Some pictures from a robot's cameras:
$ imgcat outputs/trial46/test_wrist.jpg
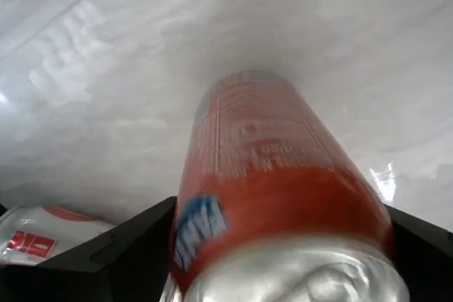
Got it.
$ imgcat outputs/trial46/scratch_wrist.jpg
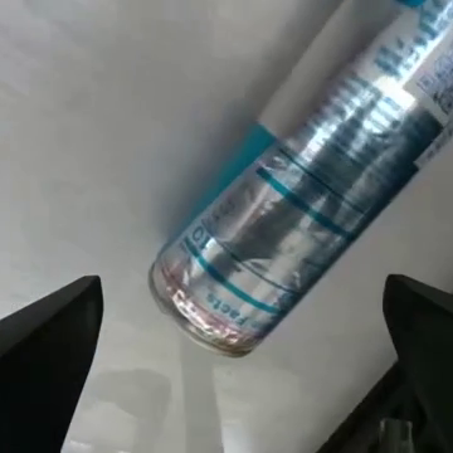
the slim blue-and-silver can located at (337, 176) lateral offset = 3 cm to the right
